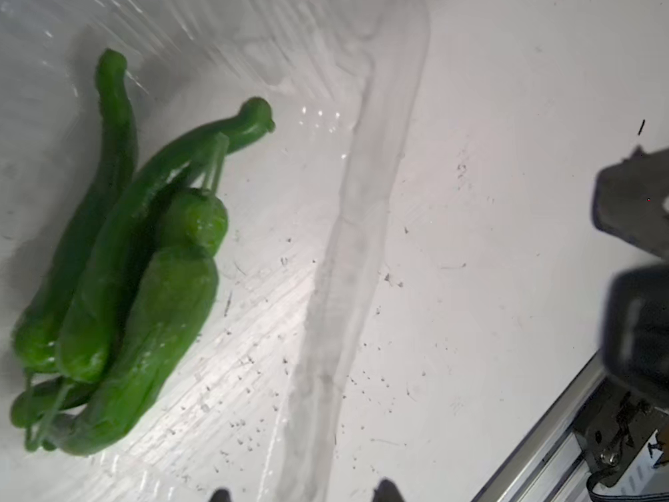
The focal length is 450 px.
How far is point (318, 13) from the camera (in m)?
0.195
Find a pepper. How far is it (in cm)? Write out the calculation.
Pixel: (38, 325)
Edge pixels: (35, 372), (125, 87)
Size in pixels = √((125 − 35)² + (372 − 87)²) = 299 px
True size ≈ 9.6 cm
Depth = focal length × true size / size in pixels = 450 × 9.6 / 299 = 14.4 cm
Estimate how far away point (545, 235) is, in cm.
28.0
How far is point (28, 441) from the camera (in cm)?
15.2
